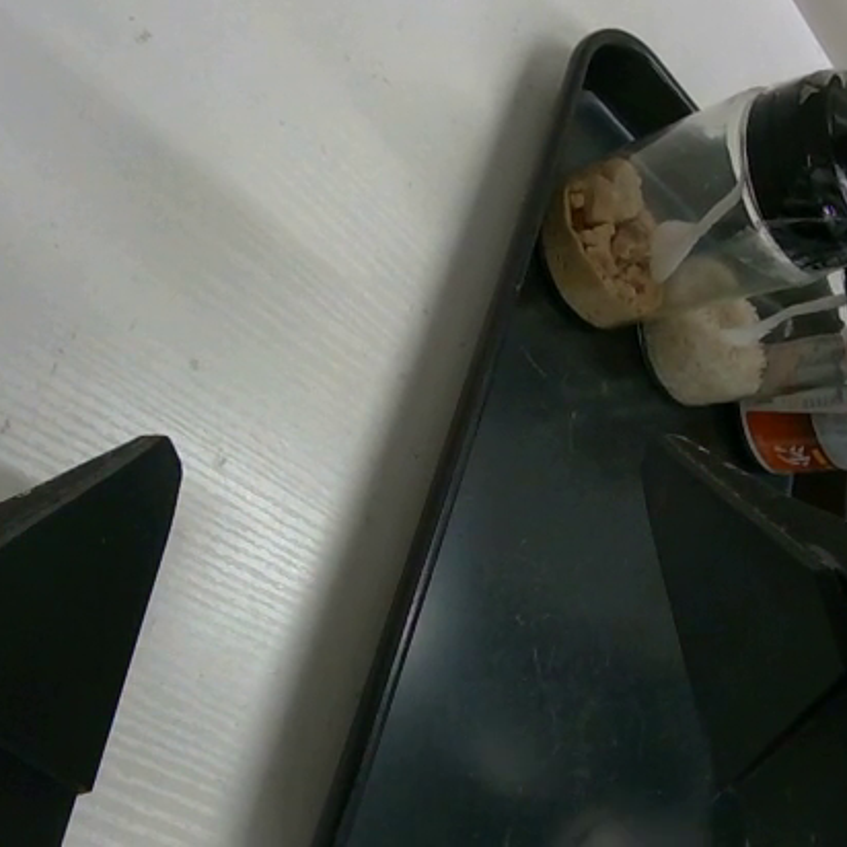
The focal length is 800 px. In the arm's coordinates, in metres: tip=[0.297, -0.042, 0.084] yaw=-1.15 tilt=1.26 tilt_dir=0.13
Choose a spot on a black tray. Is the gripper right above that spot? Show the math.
Black tray: pixel (551, 685)
Going straight down, the gripper lands at: (222, 488)
Offset right in the image ≈ 0.123 m
Offset up in the image ≈ -0.056 m
Image right, in the arm's axes = (cos(yaw), sin(yaw)) = (cos(-1.15), sin(-1.15)) = (0.408, -0.913)
Image up, in the arm's axes = (-sin(yaw), cos(yaw)) = (0.913, 0.408)
Move = offset right × image right + offset up × image up = 0.123 × (0.408, -0.913) + (-0.056) × (0.913, 0.408) = (-0.001, -0.135) m
Goal = tip + move = (0.297, -0.042) + (-0.001, -0.135) = (0.296, -0.177) m
Length of the move = √((-0.001)² + (-0.135)²) = 0.135 m
Lined up (within 0.02 m)? 0.135 ≥ 0.02, so no
